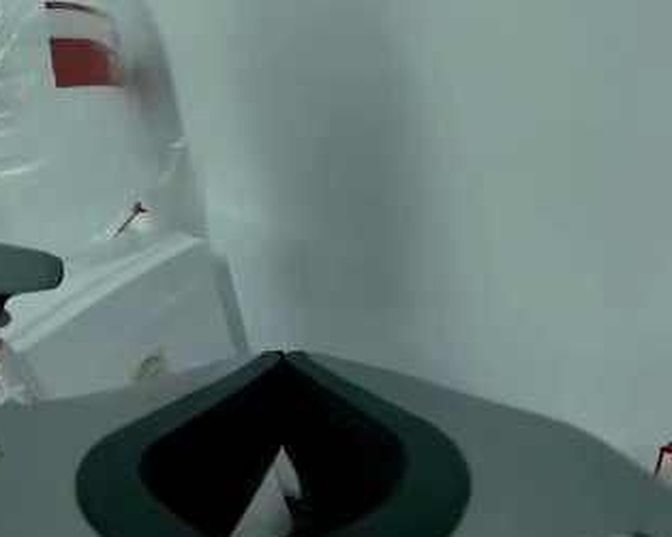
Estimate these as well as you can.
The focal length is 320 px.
Along the camera's viewing axis, the point at <384, 125> is 32 cm out.
The distance from the point at <18, 315> to the point at <95, 26> is 32 cm.
As the crow flies, the point at <529, 159> to the point at <396, 285> is 21 cm.
The point at <287, 208> sits 40 cm from the camera.
In this photo, of the point at <529, 159> and the point at <396, 285>, the one closer to the camera is the point at <529, 159>.
